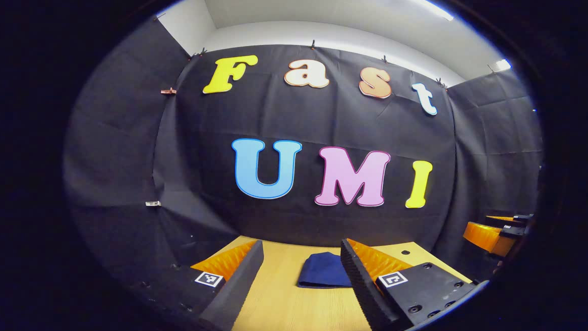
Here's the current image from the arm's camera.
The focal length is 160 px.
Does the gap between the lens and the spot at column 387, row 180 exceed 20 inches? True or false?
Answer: True
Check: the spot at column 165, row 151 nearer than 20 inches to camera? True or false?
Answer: False
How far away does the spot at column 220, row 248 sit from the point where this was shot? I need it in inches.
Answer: 33.0 inches from the camera.
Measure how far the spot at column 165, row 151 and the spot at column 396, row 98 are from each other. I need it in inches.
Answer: It's about 52.5 inches.
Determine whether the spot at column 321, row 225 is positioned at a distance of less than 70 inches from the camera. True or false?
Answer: True
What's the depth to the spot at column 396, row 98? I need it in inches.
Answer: About 27.5 inches.
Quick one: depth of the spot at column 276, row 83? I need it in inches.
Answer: 29.1 inches, roughly.
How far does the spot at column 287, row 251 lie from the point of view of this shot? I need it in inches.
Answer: 31.5 inches from the camera.
